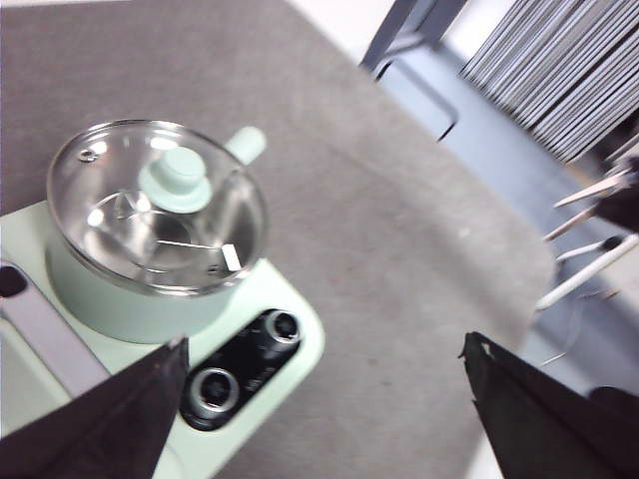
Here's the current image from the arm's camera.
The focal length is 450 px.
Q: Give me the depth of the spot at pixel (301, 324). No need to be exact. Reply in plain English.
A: 42 cm or so.
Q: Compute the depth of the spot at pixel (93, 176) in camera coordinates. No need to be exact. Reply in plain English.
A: Its depth is about 33 cm.
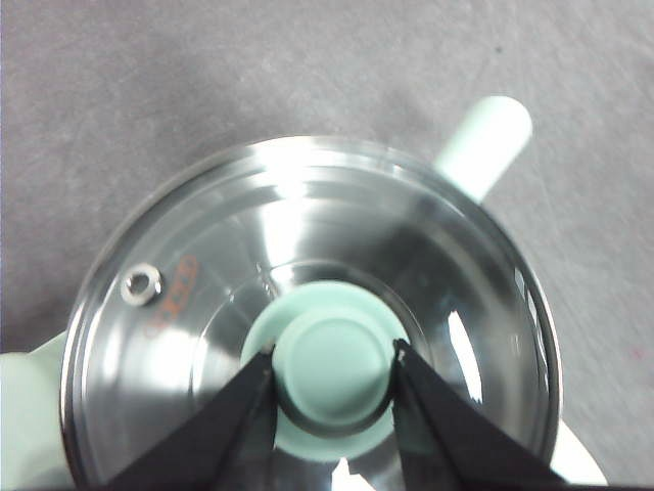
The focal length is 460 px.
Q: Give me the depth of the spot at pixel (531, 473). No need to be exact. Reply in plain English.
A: 7 cm or so.
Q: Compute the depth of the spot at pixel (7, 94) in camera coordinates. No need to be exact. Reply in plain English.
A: Its depth is about 34 cm.
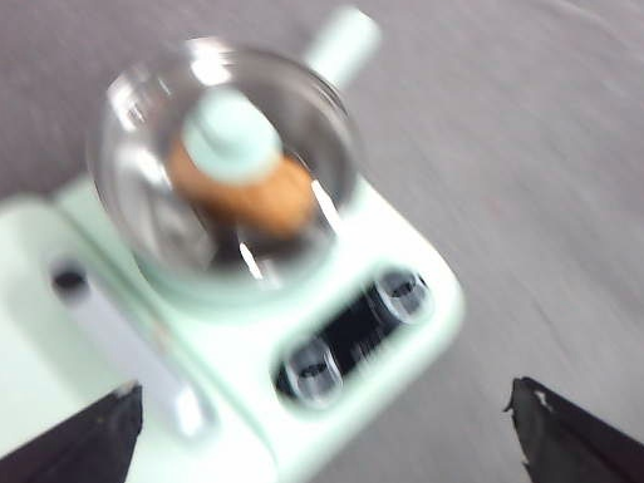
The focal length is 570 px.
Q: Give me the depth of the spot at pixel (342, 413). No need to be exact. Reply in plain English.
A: 38 cm or so.
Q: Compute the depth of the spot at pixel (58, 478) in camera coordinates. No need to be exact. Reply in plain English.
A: Its depth is about 9 cm.
